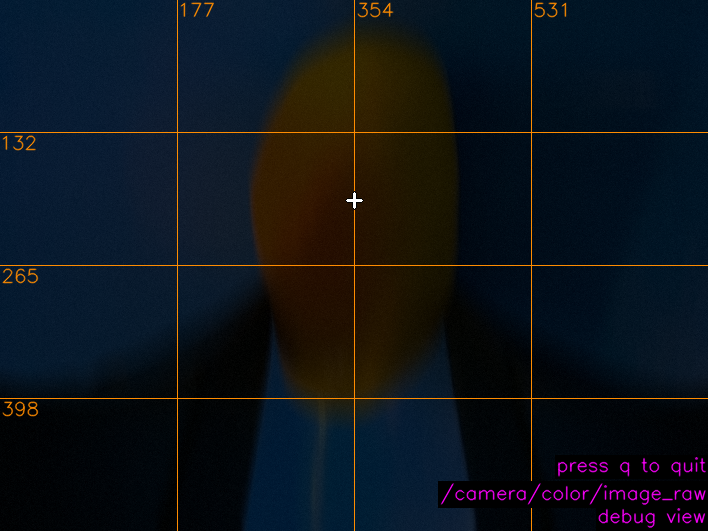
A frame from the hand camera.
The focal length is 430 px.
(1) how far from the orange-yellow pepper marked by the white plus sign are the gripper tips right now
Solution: Estimated at 53 mm.
